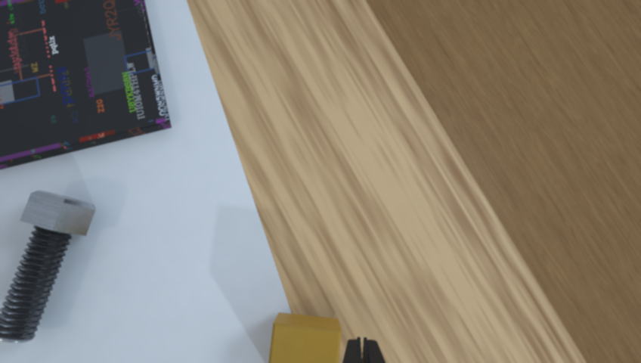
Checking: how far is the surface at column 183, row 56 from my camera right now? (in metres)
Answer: ~0.256 metres
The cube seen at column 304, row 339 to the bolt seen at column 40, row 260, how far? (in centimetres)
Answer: ~14.5 centimetres
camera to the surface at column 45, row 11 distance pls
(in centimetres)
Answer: ~25.0 centimetres
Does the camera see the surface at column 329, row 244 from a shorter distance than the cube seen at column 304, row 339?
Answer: no
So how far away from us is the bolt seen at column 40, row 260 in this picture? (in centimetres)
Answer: ~21.4 centimetres
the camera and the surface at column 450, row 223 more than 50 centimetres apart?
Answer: no
